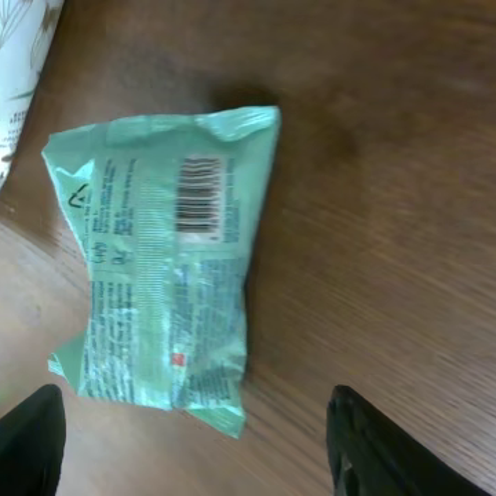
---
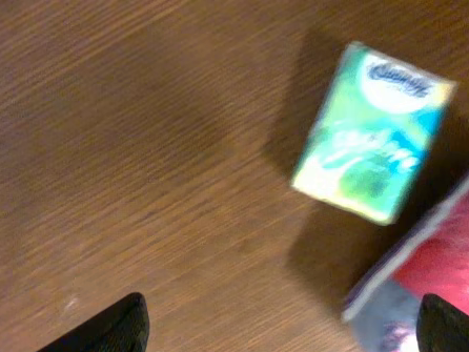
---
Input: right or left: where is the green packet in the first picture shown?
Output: Left.
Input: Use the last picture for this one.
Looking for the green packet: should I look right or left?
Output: Right.
